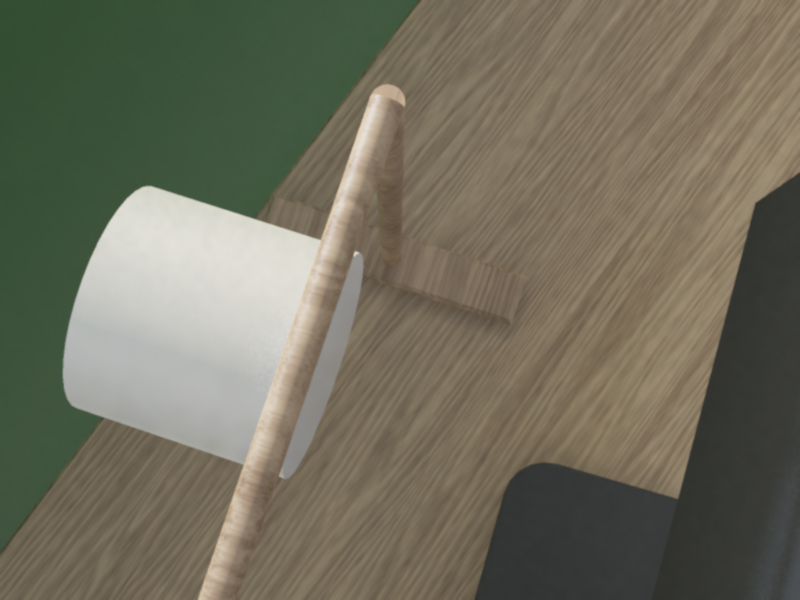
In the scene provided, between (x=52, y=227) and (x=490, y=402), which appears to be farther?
(x=52, y=227)

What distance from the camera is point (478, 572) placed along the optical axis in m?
0.763

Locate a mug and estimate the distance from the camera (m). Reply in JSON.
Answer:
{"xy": [197, 324], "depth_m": 0.450}

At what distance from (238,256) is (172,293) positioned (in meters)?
0.027

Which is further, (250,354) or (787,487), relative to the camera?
(787,487)

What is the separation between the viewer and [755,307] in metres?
0.631

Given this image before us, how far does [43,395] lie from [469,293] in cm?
62.7

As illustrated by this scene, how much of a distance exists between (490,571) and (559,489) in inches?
2.45

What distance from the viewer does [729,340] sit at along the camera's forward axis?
66.5 cm

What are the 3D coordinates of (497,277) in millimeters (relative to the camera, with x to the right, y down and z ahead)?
(58, -13, 770)

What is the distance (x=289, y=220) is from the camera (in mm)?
773

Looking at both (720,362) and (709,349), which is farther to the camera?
(709,349)

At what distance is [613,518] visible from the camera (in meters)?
0.755

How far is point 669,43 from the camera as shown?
801mm

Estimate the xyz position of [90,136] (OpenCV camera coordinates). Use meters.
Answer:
(-0.220, -0.116, 0.921)

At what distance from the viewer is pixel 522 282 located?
770 millimetres

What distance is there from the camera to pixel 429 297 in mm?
773

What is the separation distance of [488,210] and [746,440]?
26.1 centimetres
